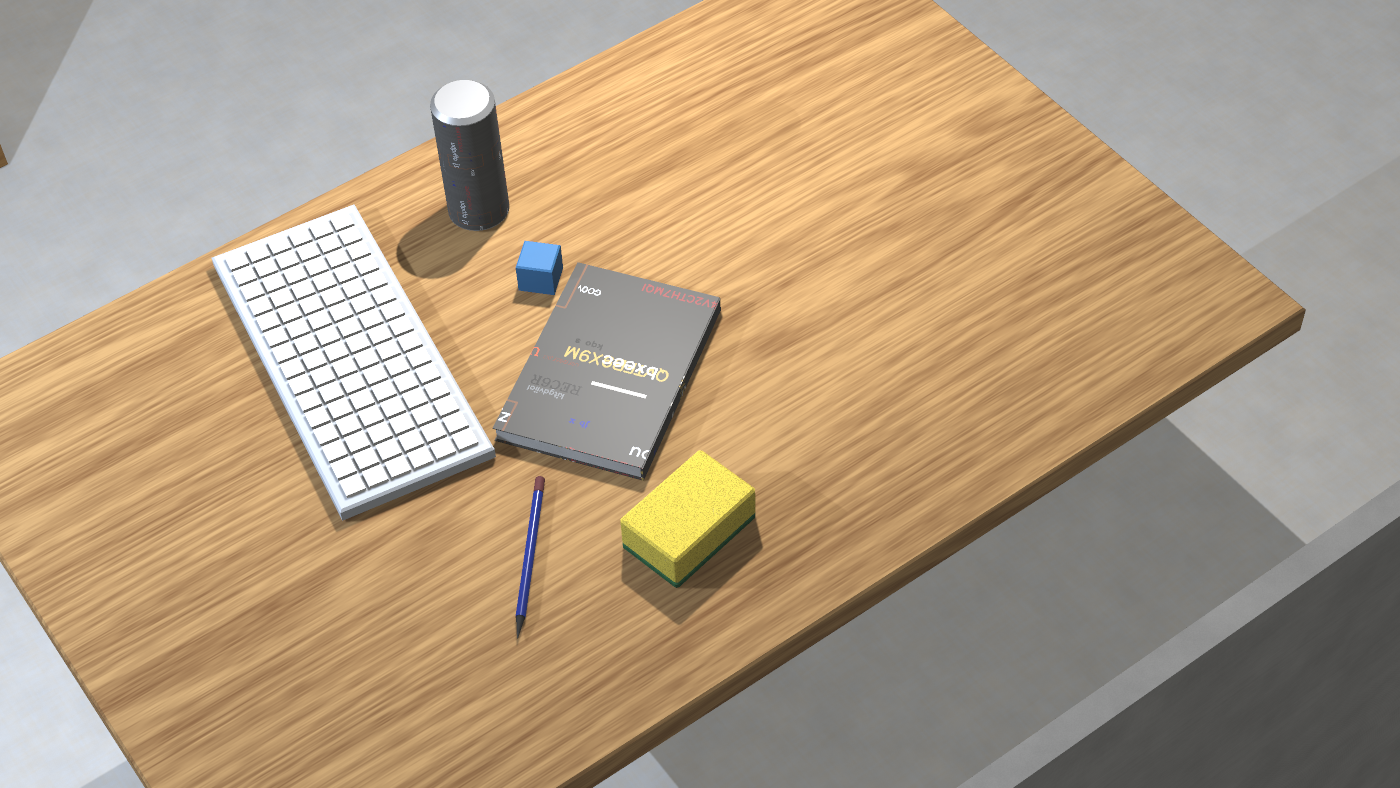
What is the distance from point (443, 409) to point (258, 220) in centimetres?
120.1

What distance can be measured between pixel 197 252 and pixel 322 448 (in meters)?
1.18

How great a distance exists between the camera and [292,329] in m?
1.83

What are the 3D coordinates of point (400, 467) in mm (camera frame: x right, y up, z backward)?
(-233, -57, -1735)

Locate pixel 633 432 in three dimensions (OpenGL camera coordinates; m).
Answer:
(-0.052, -0.030, -1.750)

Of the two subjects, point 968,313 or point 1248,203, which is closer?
point 968,313

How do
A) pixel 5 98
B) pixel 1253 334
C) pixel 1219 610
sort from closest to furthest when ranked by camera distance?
1. pixel 1219 610
2. pixel 1253 334
3. pixel 5 98

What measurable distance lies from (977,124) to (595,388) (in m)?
0.45

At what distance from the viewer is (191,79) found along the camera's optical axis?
305.7cm

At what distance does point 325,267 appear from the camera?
186.8 centimetres

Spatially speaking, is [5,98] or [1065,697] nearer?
[1065,697]

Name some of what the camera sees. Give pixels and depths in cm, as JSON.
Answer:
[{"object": "keyboard", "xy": [352, 361], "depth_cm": 180.4}, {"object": "book", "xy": [608, 371], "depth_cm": 179.0}]

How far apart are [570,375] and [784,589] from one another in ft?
0.85

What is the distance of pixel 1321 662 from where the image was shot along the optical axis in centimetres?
153.4

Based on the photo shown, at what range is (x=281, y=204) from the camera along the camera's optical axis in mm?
2905

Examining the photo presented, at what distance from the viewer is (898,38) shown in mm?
2048

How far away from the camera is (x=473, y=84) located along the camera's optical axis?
1832mm

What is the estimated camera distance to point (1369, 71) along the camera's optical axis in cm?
300.1
